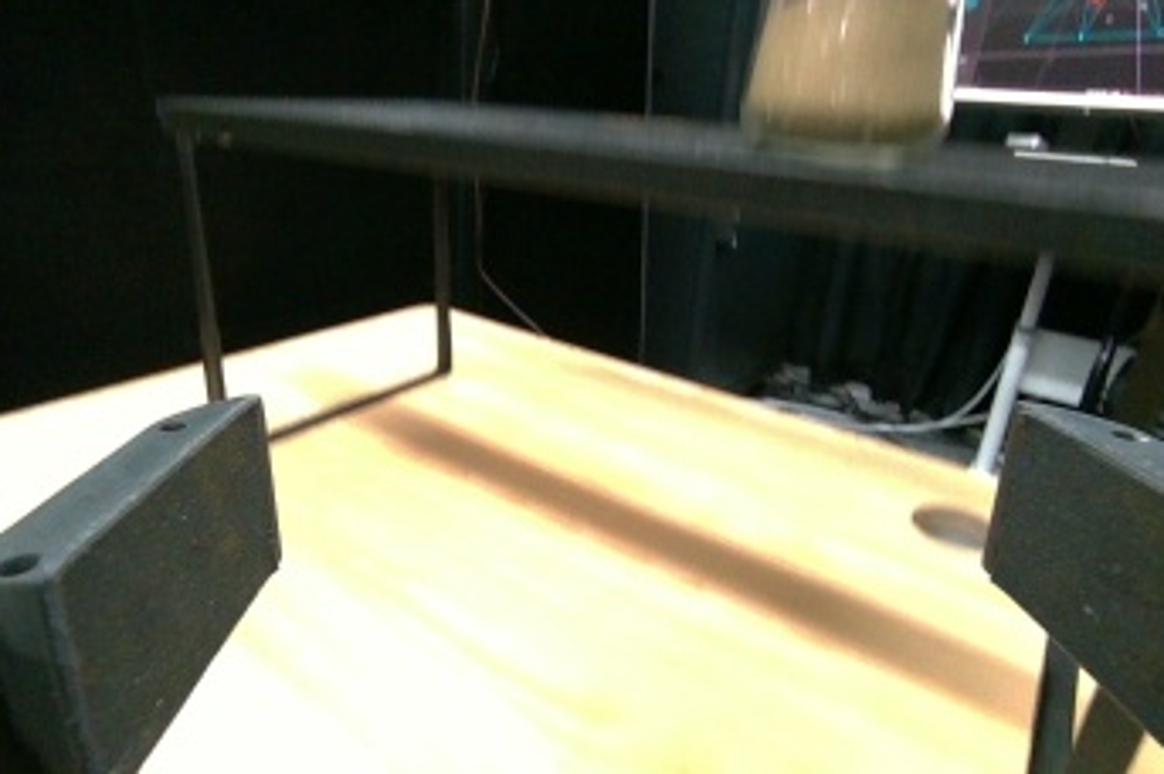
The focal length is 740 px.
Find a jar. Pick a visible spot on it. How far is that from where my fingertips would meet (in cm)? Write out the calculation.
Where the fingertips would meet: at (619, 423), depth ≈ 11.2 cm
Jar: at (856, 49), depth ≈ 20.9 cm
Ahead = object depth - fingertip depth = 20.9 - 11.2 = 9.7 cm
Right of the fingertips ≈ 7.6 cm
Down from the fingertips ≈ -9.9 cm
Distance = √(ahead² + right² + down²) = √(9.7² + 7.6² + (-9.9)²) = 15.8 cm
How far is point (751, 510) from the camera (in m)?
0.377
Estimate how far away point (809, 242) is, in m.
1.818
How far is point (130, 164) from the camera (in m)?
1.094
